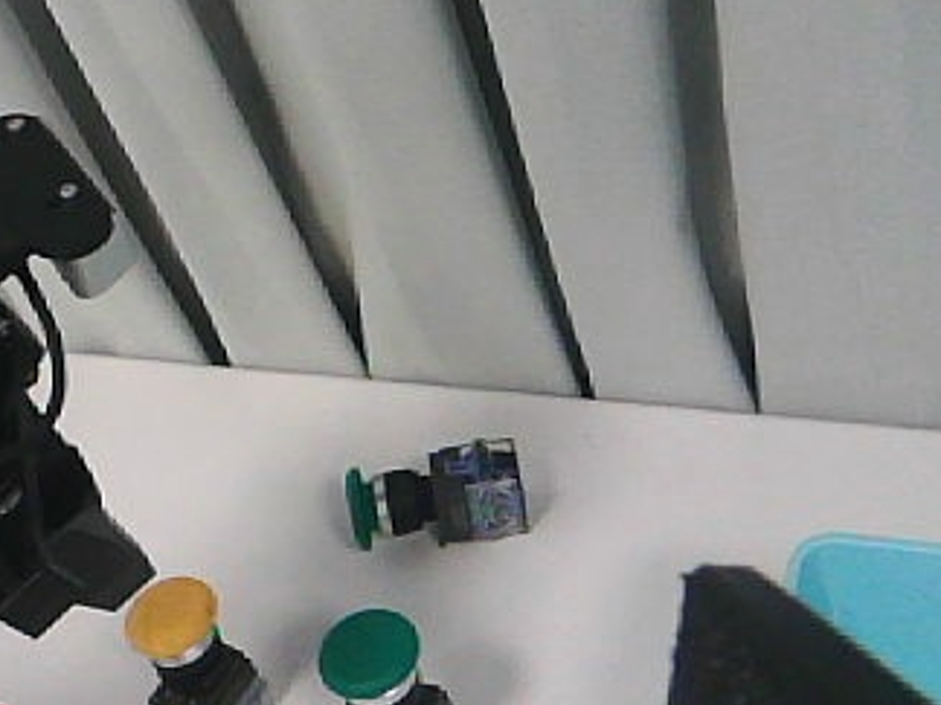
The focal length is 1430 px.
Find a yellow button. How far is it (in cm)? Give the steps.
Position in the image: (172, 616)
Opposite edges: (129, 639), (212, 598)
Span in the image = sqrt((212 - 129)^2 + (639 - 598)^2) = 93 px
True span ≈ 3.7 cm
Distance from the camera = focal length * true span / span in the image = 1430 * 3.7 / 93 = 56.9 cm
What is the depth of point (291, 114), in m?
0.66
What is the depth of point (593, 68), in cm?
54.2
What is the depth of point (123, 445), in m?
0.78
